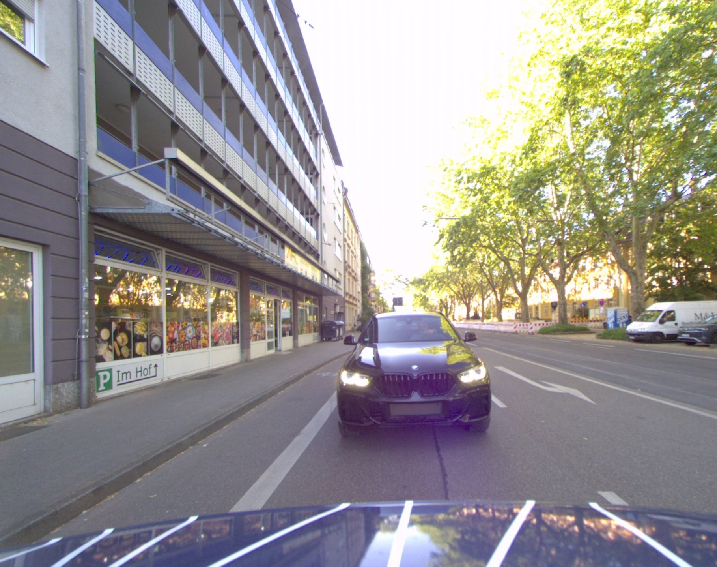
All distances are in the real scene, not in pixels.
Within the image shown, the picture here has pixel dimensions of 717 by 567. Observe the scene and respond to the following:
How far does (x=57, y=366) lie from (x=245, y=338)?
6735 millimetres

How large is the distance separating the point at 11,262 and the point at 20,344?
111 centimetres

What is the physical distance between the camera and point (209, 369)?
10.3 m

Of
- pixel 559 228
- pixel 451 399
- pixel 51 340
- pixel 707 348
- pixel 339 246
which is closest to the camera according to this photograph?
pixel 451 399

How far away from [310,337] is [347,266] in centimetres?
1788

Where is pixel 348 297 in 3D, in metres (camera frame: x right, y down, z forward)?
(-0.73, 1.68, 40.48)

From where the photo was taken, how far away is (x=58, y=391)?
5.89 meters

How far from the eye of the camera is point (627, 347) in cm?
1644

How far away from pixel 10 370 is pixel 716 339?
23474 millimetres

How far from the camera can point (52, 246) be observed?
606 centimetres

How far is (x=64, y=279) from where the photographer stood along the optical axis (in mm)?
6189

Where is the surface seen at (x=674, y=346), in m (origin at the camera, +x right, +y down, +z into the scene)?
(16.46, 3.19, 16.17)

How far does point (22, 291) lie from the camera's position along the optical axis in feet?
18.6

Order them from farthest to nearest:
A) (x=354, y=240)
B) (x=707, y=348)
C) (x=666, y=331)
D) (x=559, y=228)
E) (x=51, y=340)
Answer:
1. (x=354, y=240)
2. (x=559, y=228)
3. (x=666, y=331)
4. (x=707, y=348)
5. (x=51, y=340)

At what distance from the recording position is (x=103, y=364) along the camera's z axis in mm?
6903

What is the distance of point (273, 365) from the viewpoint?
12.5 m

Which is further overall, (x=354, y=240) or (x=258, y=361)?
(x=354, y=240)

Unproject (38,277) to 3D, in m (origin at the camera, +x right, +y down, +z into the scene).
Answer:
(-4.43, -0.04, 5.85)

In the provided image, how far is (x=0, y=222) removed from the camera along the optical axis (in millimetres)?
5387

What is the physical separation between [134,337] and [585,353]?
50.7 feet

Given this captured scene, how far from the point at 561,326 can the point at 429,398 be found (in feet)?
108

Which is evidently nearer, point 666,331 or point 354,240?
point 666,331

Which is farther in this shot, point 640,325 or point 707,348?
point 640,325
